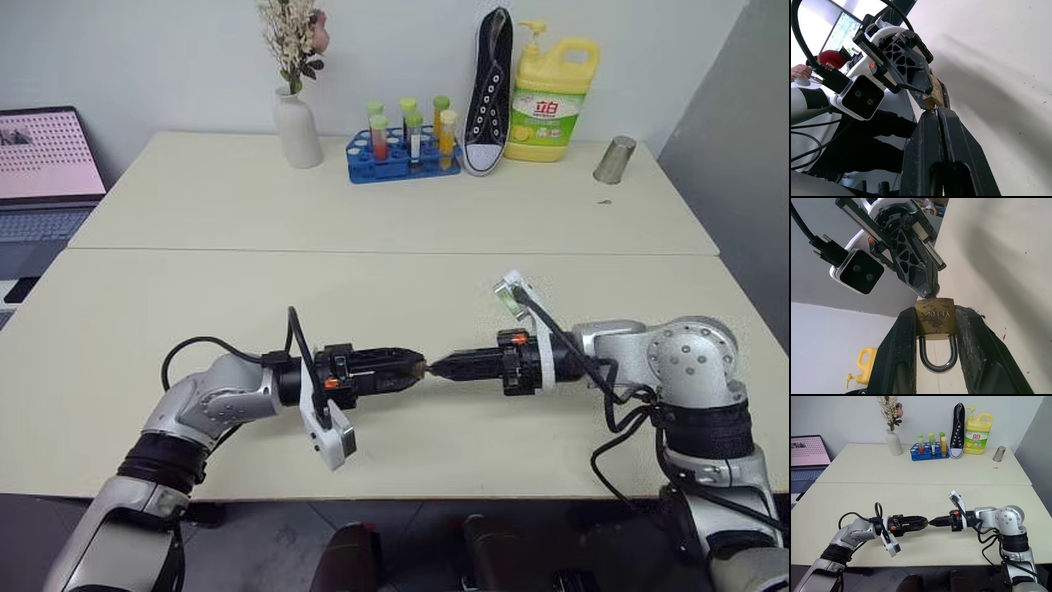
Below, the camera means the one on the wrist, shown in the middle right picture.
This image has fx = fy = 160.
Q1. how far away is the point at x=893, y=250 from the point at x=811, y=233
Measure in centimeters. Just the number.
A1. 8.6

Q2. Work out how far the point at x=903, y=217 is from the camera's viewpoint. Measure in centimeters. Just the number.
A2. 13.8

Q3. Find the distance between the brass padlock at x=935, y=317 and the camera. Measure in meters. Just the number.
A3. 0.089

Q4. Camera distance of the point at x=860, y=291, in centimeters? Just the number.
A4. 18.2

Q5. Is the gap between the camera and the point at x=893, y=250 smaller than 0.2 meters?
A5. Yes

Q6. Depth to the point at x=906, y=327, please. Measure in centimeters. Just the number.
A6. 7.4

